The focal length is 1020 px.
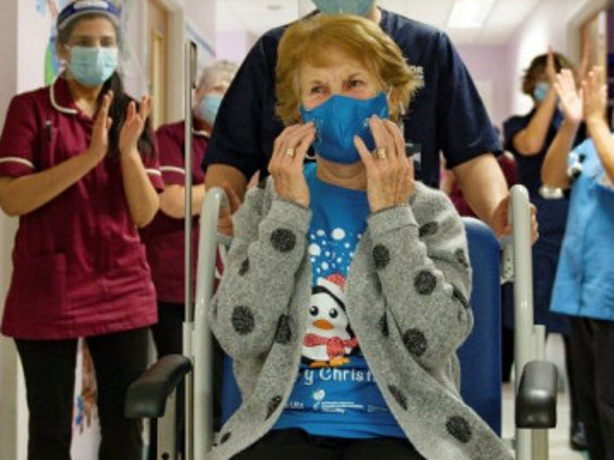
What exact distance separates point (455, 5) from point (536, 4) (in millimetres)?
614

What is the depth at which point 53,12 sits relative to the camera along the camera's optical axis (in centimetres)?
349

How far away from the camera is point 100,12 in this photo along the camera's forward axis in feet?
8.61

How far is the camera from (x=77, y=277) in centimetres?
264

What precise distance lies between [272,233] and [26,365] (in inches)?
53.0

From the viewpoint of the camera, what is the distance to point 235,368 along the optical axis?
5.34 feet

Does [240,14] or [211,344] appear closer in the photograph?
[211,344]

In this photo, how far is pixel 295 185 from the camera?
1.56 m

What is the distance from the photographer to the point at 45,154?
8.73 ft

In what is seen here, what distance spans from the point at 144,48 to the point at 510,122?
1.76 m

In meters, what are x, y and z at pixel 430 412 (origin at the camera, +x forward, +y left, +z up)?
(1.50, -0.18, -0.27)

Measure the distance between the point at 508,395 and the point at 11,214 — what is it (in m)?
3.54

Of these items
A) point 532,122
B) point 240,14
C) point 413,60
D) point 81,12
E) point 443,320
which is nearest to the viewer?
point 443,320

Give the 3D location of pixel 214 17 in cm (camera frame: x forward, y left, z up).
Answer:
(742, 66, 153)

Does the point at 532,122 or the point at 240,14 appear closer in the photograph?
the point at 532,122

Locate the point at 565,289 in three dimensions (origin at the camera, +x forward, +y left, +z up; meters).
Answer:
(3.42, -0.87, -0.20)

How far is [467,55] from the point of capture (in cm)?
1017

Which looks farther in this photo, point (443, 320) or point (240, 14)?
point (240, 14)

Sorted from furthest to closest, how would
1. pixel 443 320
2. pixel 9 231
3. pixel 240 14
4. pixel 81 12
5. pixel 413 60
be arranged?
1. pixel 240 14
2. pixel 9 231
3. pixel 81 12
4. pixel 413 60
5. pixel 443 320

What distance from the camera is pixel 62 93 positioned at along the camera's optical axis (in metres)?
2.71

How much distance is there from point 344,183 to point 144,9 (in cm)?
358

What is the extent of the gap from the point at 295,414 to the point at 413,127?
2.28ft

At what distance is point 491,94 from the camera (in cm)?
999
